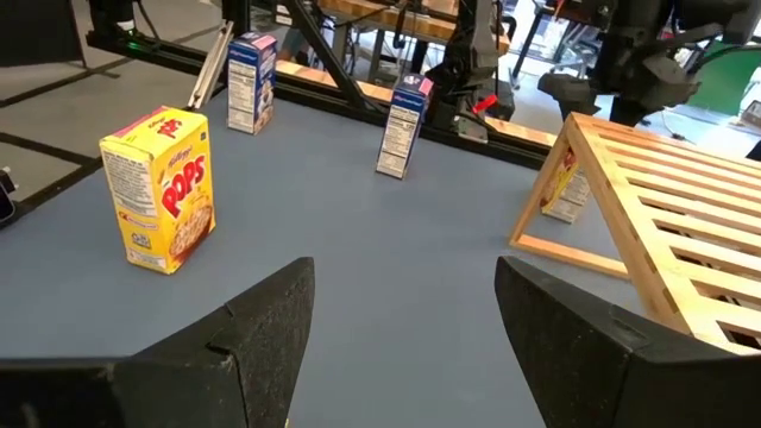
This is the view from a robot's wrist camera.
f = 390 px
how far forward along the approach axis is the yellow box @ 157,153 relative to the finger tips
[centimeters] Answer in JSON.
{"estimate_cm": 16.7}
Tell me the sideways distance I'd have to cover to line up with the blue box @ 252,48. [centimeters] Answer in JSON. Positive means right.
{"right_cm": -16.3}
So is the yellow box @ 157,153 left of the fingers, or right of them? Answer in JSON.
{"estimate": "left"}
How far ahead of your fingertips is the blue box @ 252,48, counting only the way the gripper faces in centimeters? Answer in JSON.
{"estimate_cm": 41.0}
